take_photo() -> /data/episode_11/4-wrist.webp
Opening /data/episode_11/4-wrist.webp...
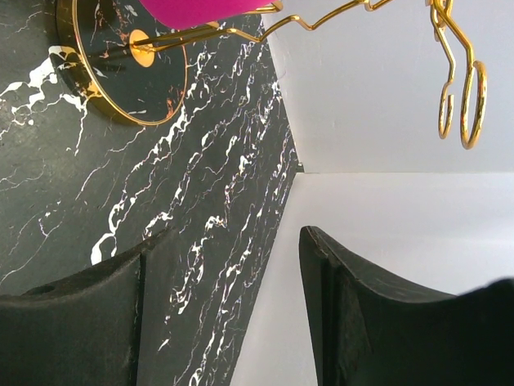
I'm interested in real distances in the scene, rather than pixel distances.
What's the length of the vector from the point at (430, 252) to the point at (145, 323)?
about 70.2 cm

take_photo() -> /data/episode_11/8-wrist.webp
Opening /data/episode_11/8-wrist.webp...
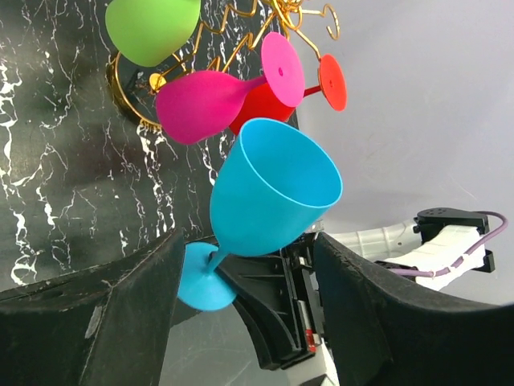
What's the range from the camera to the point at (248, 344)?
about 67.6 cm

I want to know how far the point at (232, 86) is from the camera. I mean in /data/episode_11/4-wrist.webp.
about 55.3 cm

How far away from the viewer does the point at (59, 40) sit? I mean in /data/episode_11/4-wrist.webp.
about 26.7 cm

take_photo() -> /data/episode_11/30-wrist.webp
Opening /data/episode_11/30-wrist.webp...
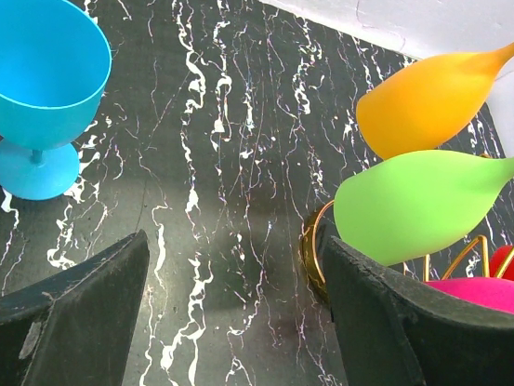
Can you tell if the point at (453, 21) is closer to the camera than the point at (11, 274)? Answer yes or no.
no

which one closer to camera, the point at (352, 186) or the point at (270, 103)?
the point at (352, 186)

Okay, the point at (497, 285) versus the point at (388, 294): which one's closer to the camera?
the point at (388, 294)

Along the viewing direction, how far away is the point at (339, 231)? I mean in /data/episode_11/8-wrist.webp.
about 92.5 cm

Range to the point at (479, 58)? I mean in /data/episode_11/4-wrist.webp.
about 63.8 cm

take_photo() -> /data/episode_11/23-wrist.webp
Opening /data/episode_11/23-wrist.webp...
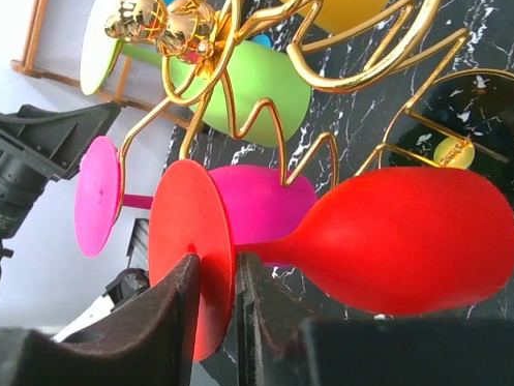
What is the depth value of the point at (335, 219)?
about 16.8 cm

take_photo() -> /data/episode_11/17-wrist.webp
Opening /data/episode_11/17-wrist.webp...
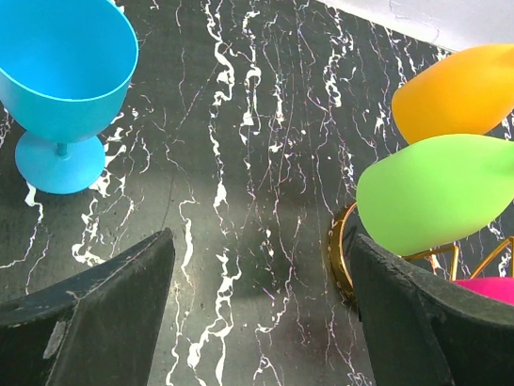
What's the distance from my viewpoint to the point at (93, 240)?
about 33.4 cm

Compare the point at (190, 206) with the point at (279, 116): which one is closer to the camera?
the point at (190, 206)

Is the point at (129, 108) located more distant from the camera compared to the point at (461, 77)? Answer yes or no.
yes

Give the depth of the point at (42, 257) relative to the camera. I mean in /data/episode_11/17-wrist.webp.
about 31.2 cm

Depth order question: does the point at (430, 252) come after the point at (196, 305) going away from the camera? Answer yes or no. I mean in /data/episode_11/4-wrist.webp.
yes

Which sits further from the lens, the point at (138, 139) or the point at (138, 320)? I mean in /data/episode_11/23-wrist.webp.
the point at (138, 139)

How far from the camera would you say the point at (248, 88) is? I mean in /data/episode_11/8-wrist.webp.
about 35.3 cm

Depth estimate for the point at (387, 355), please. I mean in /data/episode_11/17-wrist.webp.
about 10.2 cm

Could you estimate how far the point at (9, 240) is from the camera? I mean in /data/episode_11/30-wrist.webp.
about 30.2 cm

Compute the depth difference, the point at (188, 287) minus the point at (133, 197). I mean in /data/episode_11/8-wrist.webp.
about -21.6 cm

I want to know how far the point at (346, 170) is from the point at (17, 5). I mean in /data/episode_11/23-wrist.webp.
about 61.3 cm

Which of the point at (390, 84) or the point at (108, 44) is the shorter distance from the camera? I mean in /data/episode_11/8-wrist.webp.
the point at (108, 44)

